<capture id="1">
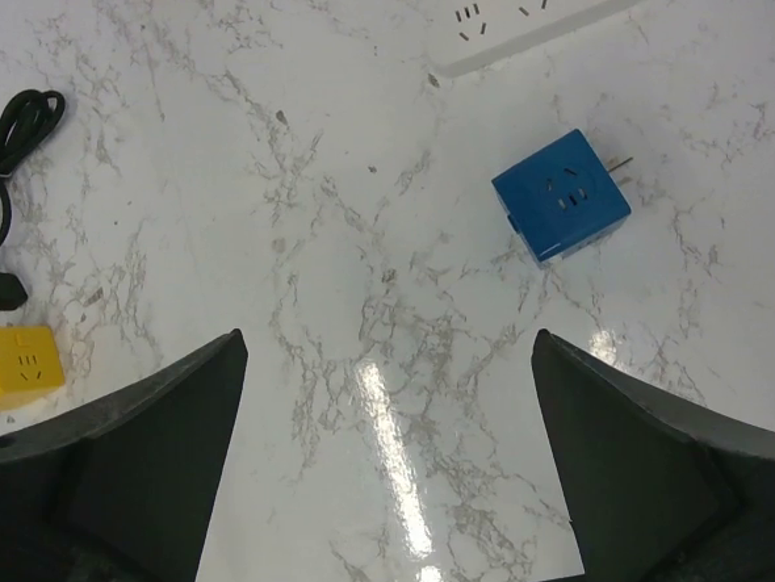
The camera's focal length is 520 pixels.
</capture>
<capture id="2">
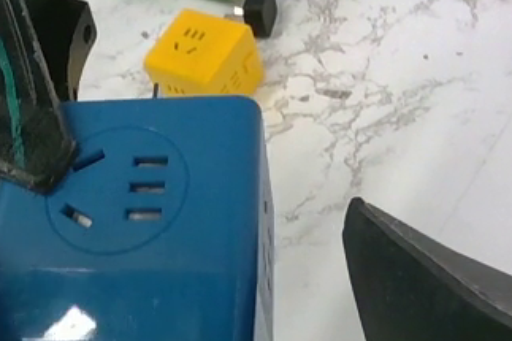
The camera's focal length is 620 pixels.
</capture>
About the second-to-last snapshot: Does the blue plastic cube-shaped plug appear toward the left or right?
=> right
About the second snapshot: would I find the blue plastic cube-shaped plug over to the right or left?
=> left
